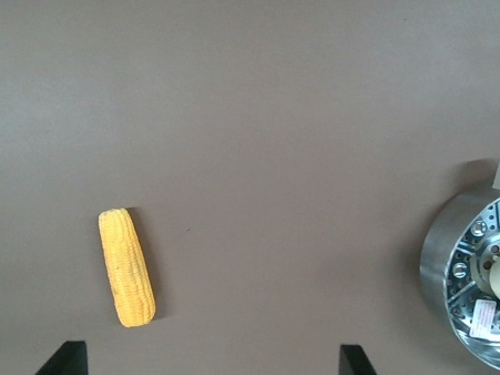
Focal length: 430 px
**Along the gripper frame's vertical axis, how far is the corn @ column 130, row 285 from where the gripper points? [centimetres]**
9 centimetres down

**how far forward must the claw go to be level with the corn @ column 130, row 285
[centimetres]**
37 centimetres

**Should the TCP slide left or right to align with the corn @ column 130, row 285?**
Left

